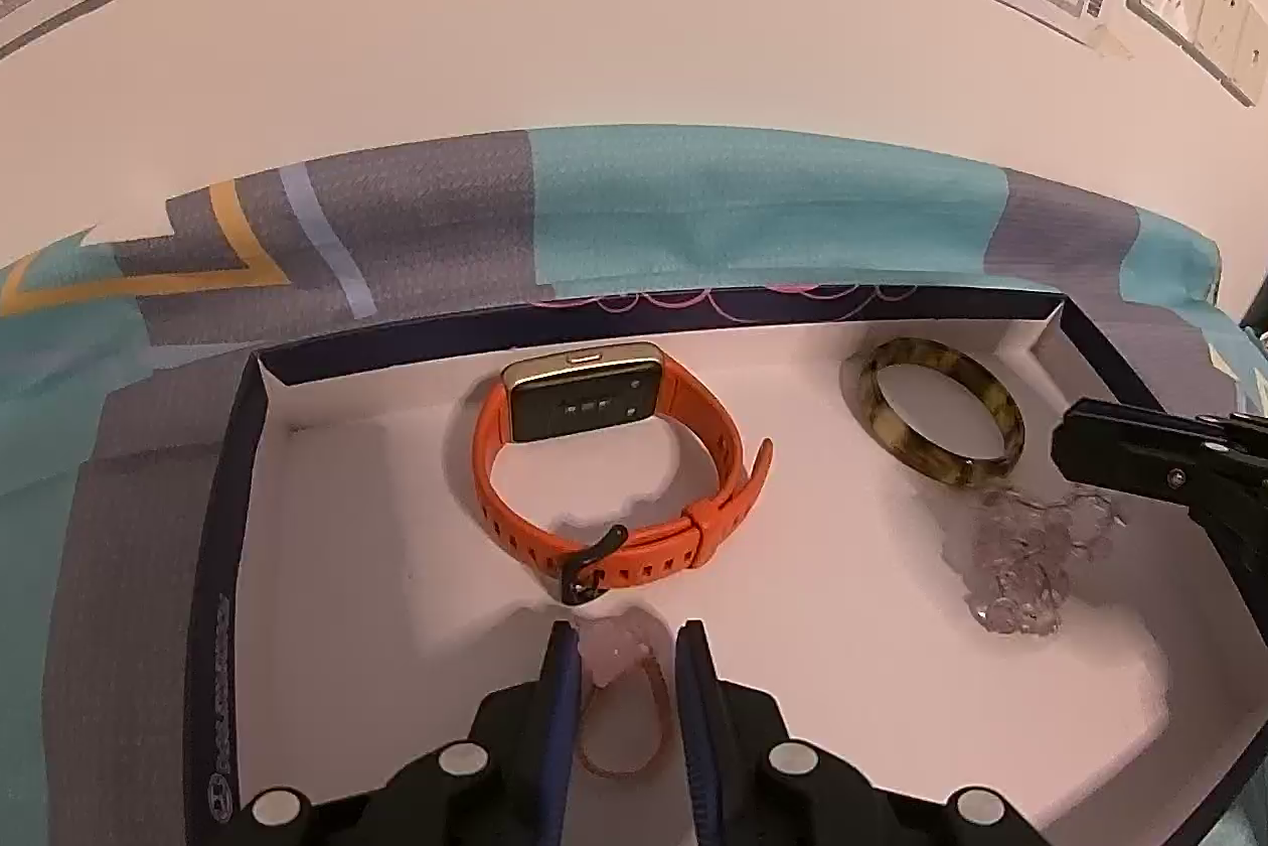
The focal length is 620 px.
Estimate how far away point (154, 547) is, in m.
0.132
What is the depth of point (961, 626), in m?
0.141
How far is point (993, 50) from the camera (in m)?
0.211
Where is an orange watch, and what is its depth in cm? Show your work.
Pixel: (572, 392)
Edges: (500, 379), (710, 558)
Size in pixels = √((710 − 500)² + (558 − 379)²) = 276 px
Real size ≈ 6.6 cm
Depth = focal length × real size ÷ size in pixels = 620 × 6.6 ÷ 276 = 14.8 cm
